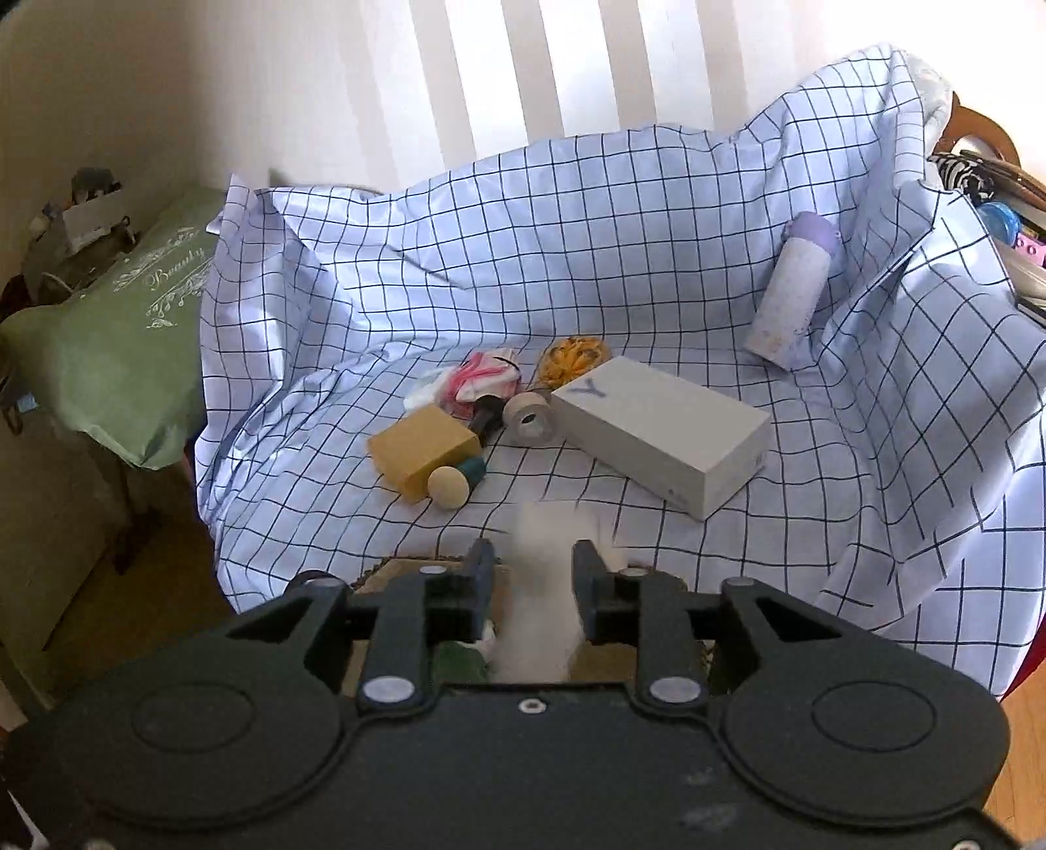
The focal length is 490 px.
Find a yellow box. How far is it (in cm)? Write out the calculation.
Position in the image: (426, 441)
Edge pixels: (385, 476), (457, 420)
Apparent size = √((457 − 385)² + (476 − 420)²) = 91 px
True size ≈ 8.8 cm
Depth = focal length × true size ÷ apparent size = 490 × 8.8 ÷ 91 = 47.4 cm
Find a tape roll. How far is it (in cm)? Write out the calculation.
Position in the image: (528, 417)
Edge pixels: (520, 394), (538, 445)
Apparent size = √((538 − 520)² + (445 − 394)²) = 54 px
True size ≈ 5.3 cm
Depth = focal length × true size ÷ apparent size = 490 × 5.3 ÷ 54 = 48.1 cm
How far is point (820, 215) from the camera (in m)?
0.45
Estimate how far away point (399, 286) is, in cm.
64.3
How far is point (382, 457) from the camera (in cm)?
44.8
